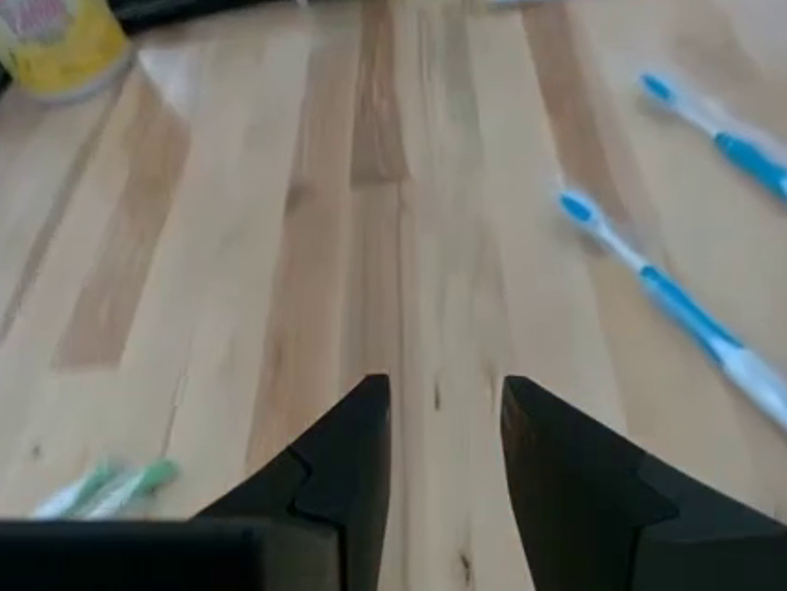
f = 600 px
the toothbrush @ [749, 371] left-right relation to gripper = right
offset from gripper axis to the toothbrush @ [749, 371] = right 13.9 cm / down 6.1 cm
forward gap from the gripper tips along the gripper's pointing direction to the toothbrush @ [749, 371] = 12.6 cm
